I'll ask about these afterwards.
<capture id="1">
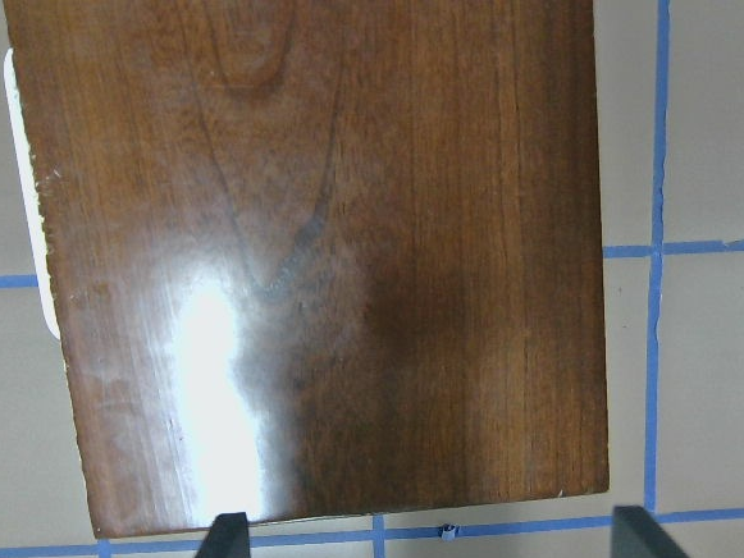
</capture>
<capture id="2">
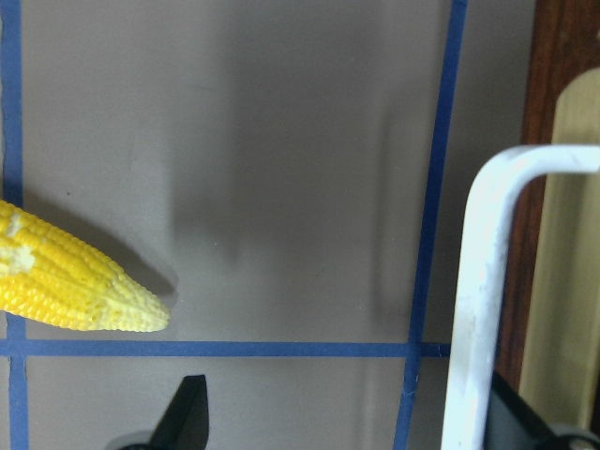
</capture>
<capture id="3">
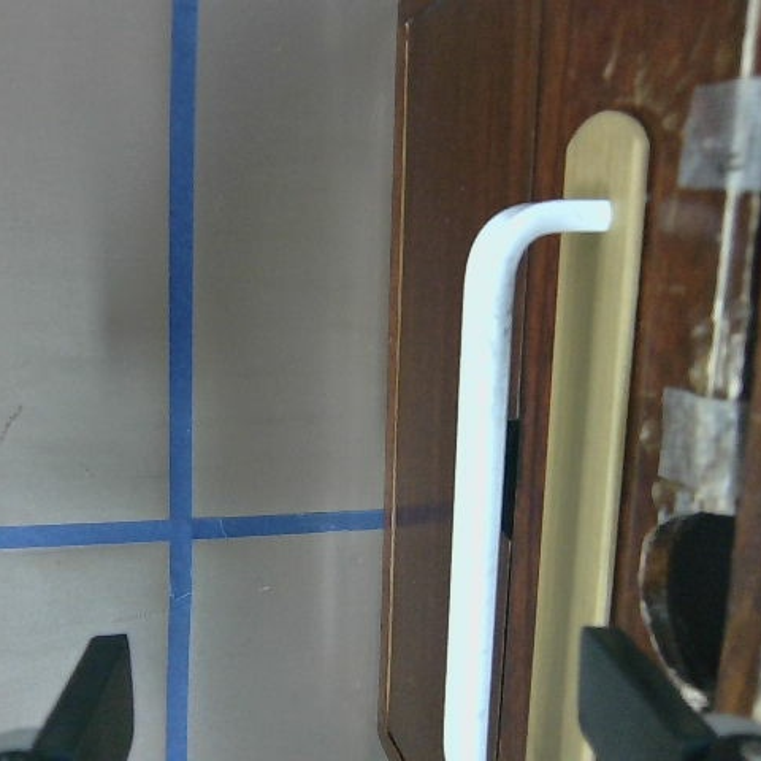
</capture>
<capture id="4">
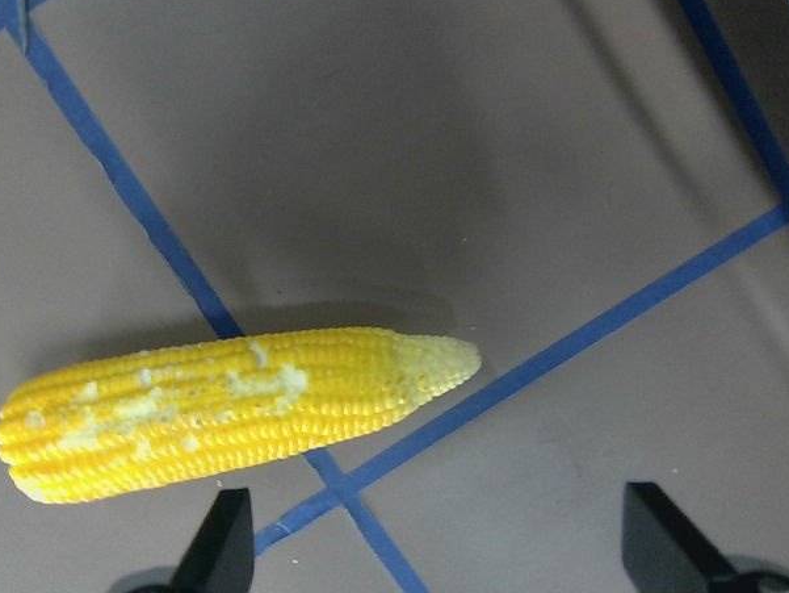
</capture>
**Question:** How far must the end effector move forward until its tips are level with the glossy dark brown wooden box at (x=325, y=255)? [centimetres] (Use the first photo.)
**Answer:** around 12.8 cm

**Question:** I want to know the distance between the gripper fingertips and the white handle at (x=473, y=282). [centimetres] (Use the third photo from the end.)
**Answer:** around 6.2 cm

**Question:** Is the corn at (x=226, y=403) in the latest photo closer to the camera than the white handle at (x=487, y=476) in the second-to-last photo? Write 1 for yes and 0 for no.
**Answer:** 0

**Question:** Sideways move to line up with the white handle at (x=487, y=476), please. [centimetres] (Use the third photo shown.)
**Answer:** right 3.5 cm

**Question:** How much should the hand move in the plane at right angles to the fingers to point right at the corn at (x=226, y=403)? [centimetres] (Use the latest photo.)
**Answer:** left 7.1 cm; up 0.6 cm

